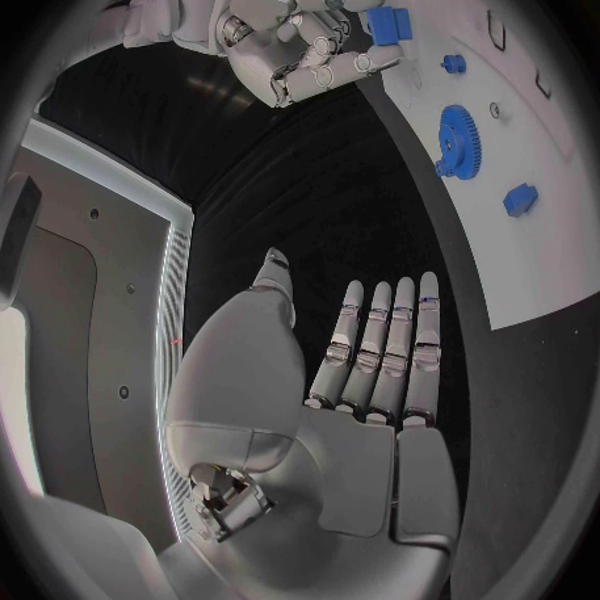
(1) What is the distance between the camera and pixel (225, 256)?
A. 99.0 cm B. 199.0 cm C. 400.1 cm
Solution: A. 99.0 cm
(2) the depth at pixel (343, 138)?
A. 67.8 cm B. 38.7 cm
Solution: A. 67.8 cm
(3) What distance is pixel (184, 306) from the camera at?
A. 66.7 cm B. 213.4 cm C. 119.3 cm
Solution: C. 119.3 cm
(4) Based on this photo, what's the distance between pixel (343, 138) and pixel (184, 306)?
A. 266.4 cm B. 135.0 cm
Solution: B. 135.0 cm
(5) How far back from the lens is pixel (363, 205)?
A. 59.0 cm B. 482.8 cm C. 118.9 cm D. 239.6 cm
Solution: A. 59.0 cm
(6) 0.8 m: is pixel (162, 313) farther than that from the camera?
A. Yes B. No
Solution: A. Yes
